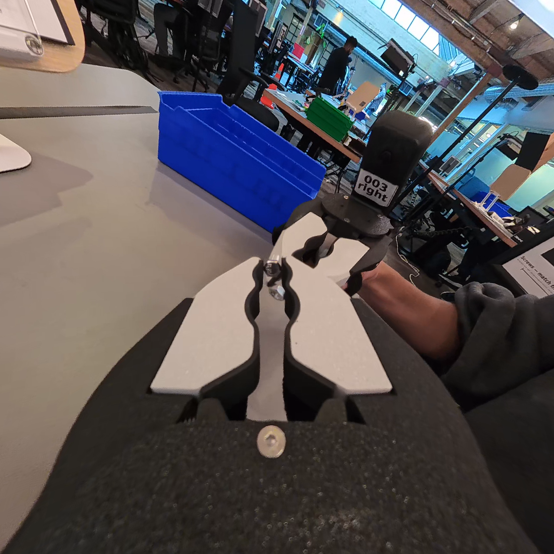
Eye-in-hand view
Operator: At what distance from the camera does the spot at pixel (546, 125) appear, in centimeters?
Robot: around 420.3 cm
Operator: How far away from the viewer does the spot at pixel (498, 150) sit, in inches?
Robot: around 88.8 in
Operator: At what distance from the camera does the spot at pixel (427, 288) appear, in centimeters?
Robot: around 262.9 cm
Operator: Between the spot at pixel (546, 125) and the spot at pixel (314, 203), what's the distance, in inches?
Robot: around 262.4 in
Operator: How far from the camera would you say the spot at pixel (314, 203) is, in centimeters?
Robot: around 24.0 cm
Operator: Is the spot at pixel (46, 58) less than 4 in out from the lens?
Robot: no
